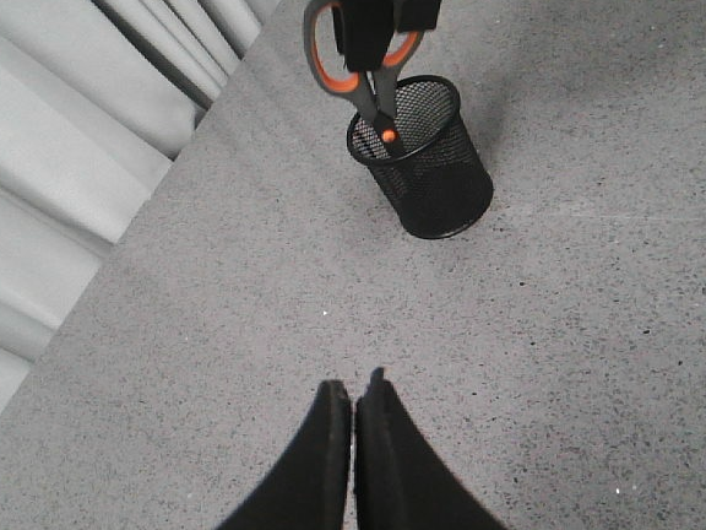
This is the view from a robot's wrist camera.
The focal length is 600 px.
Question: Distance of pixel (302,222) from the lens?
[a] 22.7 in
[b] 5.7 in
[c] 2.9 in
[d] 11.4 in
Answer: a

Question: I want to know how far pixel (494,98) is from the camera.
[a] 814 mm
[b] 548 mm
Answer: b

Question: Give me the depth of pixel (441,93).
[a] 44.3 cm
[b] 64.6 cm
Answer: a

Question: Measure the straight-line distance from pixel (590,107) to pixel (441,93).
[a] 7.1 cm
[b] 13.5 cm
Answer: b

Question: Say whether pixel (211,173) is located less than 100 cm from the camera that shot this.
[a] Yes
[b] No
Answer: a

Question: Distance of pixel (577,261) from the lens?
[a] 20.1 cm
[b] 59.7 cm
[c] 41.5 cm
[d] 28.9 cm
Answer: c

